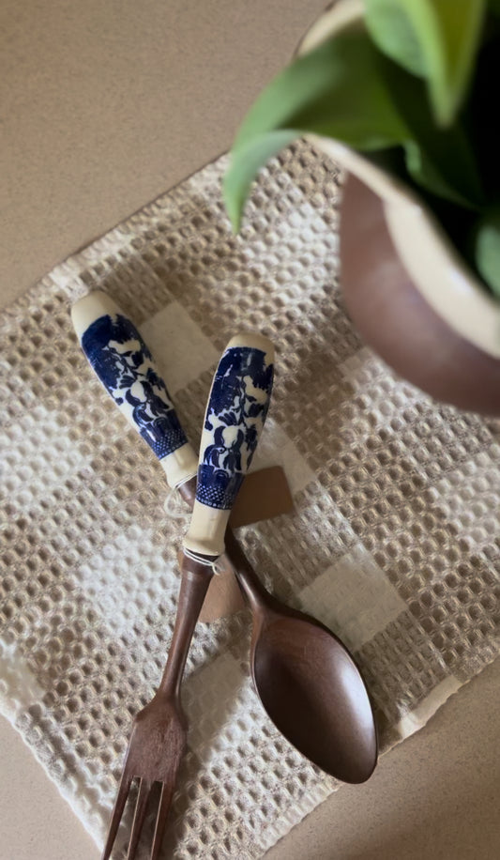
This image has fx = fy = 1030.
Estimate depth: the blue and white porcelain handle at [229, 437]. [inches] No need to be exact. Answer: 19
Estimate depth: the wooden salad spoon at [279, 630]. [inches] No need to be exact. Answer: 20
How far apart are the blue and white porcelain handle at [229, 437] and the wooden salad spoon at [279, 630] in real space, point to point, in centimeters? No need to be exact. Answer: 10
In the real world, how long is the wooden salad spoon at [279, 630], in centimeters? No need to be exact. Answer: 27
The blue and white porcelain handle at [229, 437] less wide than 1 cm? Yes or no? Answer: No.
